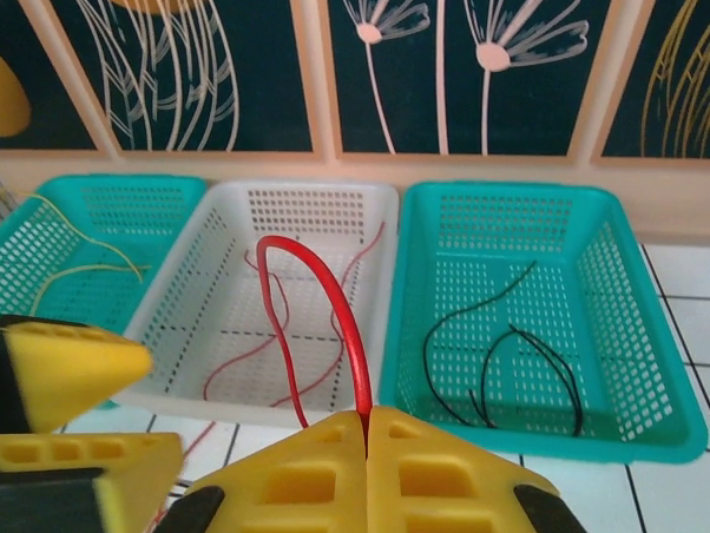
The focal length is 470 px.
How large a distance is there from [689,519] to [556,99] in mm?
464

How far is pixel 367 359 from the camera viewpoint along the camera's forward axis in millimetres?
439

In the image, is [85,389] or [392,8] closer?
[85,389]

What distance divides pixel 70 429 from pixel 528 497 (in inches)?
23.38

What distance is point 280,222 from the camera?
2.226ft

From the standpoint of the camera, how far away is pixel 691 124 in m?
0.572

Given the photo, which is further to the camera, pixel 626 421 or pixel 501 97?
pixel 501 97

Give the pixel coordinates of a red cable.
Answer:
[330,296]

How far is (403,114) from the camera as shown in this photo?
0.616 metres

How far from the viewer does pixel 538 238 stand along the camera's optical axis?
633mm

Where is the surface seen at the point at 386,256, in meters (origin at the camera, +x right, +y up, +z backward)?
(0.035, 0.011, -0.527)

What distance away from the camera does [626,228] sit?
533 millimetres

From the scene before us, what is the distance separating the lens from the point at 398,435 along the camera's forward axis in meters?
0.080

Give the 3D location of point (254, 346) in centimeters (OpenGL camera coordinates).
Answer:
(-12.5, -9.9, -57.7)

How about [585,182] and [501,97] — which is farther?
[585,182]

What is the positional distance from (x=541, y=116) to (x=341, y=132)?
0.864 feet

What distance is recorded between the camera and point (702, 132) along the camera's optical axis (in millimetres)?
577

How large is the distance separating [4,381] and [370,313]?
1.378 ft
